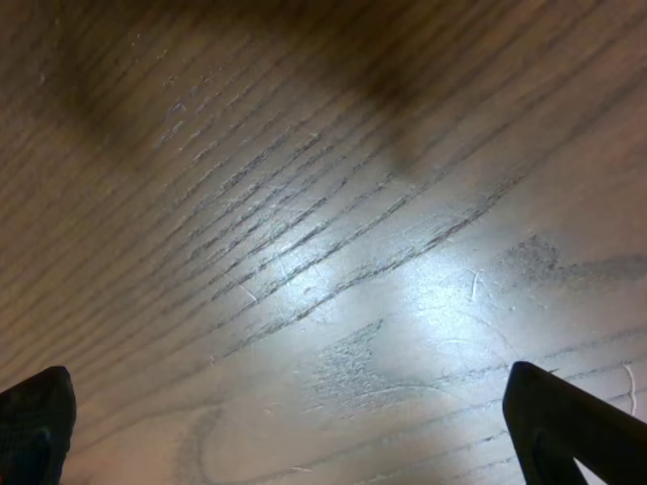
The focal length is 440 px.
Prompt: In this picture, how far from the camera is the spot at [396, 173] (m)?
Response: The camera is 0.129 metres from the spot at [396, 173].

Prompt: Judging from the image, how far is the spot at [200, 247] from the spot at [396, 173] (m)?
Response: roughly 0.066 metres

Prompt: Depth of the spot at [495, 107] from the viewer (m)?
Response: Its depth is about 0.121 metres.

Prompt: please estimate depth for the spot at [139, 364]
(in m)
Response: Maybe 0.162 metres.

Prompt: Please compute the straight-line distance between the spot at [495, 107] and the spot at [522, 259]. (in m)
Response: My estimate is 0.050 metres.

